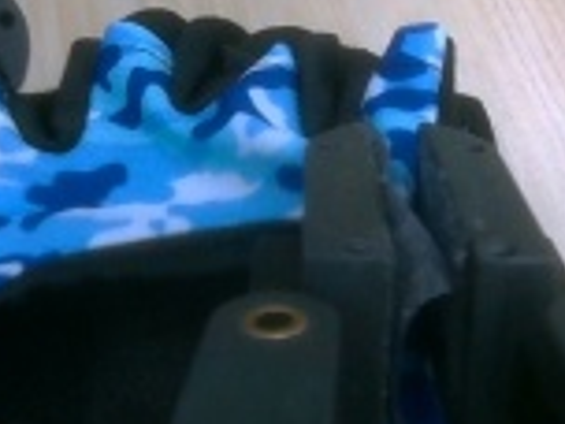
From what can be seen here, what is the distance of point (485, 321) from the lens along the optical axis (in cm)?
7.4

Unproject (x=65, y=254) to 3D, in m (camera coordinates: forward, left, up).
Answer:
(0.095, 0.025, -0.005)

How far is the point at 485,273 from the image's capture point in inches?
2.88

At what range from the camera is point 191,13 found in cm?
17.3

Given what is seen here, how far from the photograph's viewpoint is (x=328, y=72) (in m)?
0.112

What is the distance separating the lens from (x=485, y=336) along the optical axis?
7.5 centimetres

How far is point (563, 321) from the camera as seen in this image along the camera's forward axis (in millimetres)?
68

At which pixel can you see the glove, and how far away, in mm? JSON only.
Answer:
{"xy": [91, 195], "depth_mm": 103}

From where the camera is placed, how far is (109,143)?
0.361 ft

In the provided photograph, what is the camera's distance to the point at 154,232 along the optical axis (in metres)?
0.097

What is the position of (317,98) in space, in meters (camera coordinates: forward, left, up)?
(0.107, -0.005, 0.015)

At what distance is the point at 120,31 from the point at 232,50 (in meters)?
0.017
